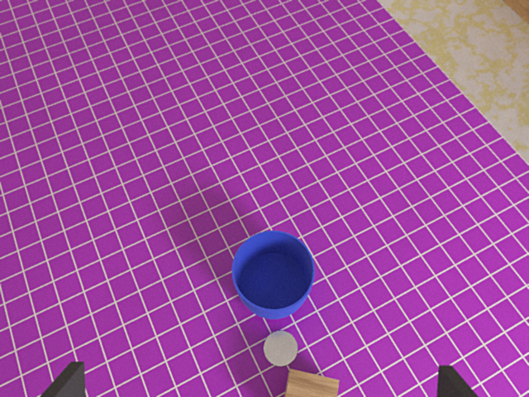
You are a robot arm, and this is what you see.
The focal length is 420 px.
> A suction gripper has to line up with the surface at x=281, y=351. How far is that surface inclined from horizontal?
0 deg
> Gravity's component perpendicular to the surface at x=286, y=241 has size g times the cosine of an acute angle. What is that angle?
89 deg
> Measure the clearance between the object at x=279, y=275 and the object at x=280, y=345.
7 millimeters
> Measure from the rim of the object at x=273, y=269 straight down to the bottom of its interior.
36 millimeters
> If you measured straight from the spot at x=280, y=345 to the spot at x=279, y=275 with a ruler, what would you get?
46 millimeters
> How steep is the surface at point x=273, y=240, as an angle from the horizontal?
88 deg
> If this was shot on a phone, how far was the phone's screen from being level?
26 deg
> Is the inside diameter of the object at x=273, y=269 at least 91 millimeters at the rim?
No
